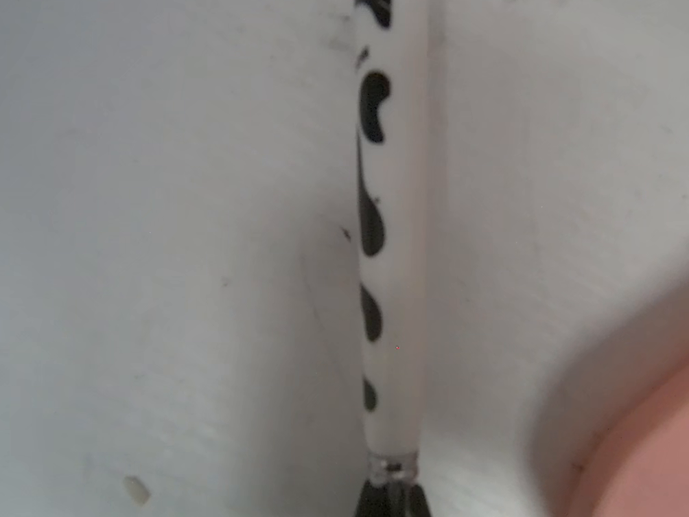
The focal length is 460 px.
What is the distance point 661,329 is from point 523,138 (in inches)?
1.89

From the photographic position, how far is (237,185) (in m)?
0.091

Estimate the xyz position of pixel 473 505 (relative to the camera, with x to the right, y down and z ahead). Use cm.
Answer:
(2.8, 5.0, 9.9)

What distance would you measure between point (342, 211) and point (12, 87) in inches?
2.48

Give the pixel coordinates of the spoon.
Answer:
(388,193)

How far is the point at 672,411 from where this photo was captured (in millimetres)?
91

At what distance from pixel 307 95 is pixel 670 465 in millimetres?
106

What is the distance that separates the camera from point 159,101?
89 millimetres

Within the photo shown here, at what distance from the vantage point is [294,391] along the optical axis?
3.82 inches

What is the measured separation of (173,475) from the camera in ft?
0.329

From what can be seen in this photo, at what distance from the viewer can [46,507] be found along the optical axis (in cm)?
10.2

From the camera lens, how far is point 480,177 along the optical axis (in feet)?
0.290

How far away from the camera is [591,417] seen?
9.4 cm

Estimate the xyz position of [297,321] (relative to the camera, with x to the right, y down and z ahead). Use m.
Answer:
(-0.009, 0.012, 0.095)

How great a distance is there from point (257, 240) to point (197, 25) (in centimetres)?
3.9
